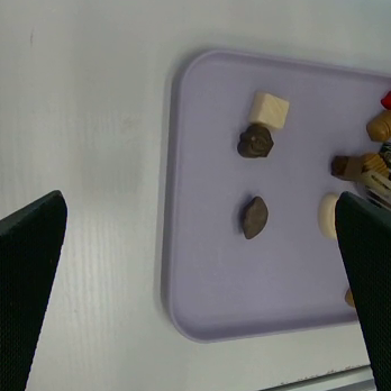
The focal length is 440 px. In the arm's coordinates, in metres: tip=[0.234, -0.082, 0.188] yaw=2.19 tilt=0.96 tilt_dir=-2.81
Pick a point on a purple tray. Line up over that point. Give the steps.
Purple tray: at (210, 261)
Going straight down, the gripper lands at: (110, 183)
Offset right in the picture ≈ 0.076 m
Offset up in the picture ≈ -0.062 m
Picture right, in the arm's axes = (cos(yaw), sin(yaw)) = (cos(2.19), sin(2.19)) = (-0.580, 0.814)
Picture up, in the arm's axes = (-sin(yaw), cos(yaw)) = (-0.814, -0.580)
Move = offset right · picture right + offset up · picture up = 0.076 · (-0.580, 0.814) + (-0.062) · (-0.814, -0.580) = (0.006, 0.098) m
New position = tip + move = (0.234, -0.082) + (0.006, 0.098) = (0.240, 0.016) m
Length of the move = √(0.006² + 0.098²) = 0.098 m
Lined up before the move (within 0.02 m)? 0.098 ≥ 0.02, so no
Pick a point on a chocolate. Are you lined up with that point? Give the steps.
Chocolate: at (383, 125)
Going straight down, the gripper lands at: (110, 183)
Offset right in the picture ≈ 0.234 m
Offset up in the picture ≈ 0.047 m
Picture right, in the arm's axes = (cos(yaw), sin(yaw)) = (cos(2.19), sin(2.19)) = (-0.580, 0.814)
Picture up, in the arm's axes = (-sin(yaw), cos(yaw)) = (-0.814, -0.580)
Move = offset right · picture right + offset up · picture up = 0.234 · (-0.580, 0.814) + 0.047 · (-0.814, -0.580) = (-0.174, 0.163) m
New position = tip + move = (0.234, -0.082) + (-0.174, 0.163) = (0.060, 0.081) m
Length of the move = √((-0.174)² + 0.163²) = 0.238 m
Lined up (within 0.02 m)? 0.238 ≥ 0.02, so no
